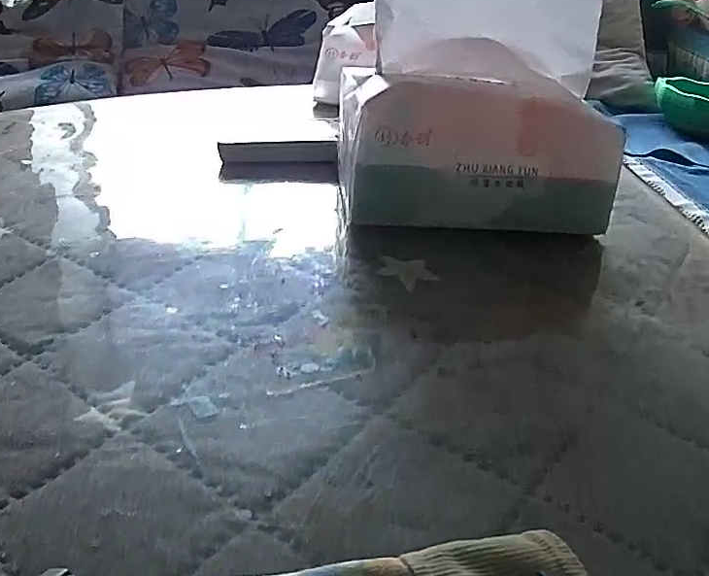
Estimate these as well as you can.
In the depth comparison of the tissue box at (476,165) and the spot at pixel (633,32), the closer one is the tissue box at (476,165).
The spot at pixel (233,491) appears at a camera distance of 180 mm.
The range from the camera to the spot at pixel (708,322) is 271 mm.
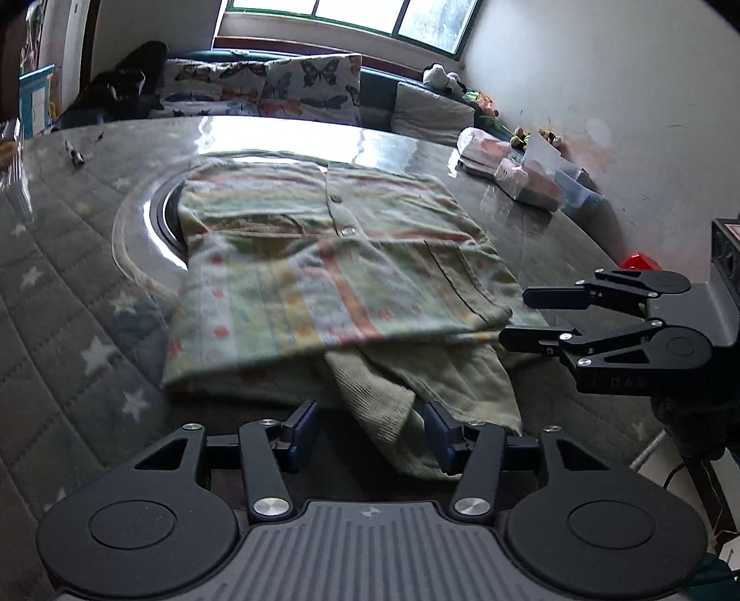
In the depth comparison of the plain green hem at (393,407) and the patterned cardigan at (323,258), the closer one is the plain green hem.
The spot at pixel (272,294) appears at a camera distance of 204 mm.
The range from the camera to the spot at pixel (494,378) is 214 mm.
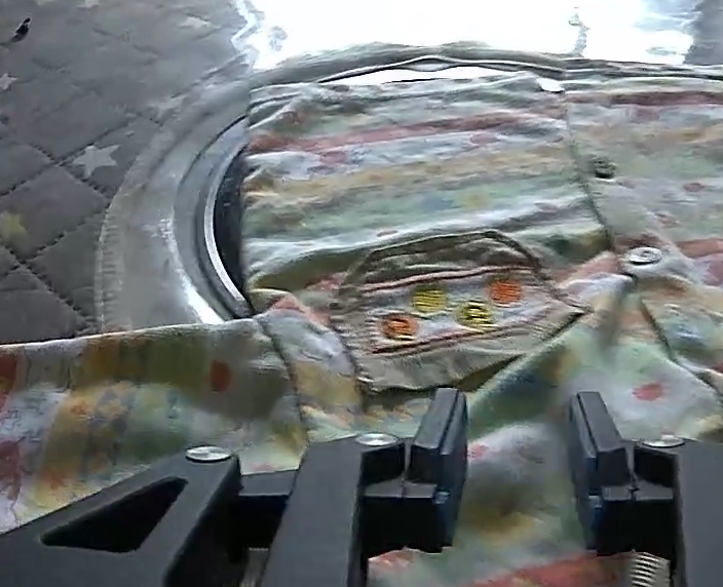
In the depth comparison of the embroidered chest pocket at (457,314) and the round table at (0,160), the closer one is the embroidered chest pocket.
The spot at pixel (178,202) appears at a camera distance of 333 mm.
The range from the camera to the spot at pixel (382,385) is 245 mm.
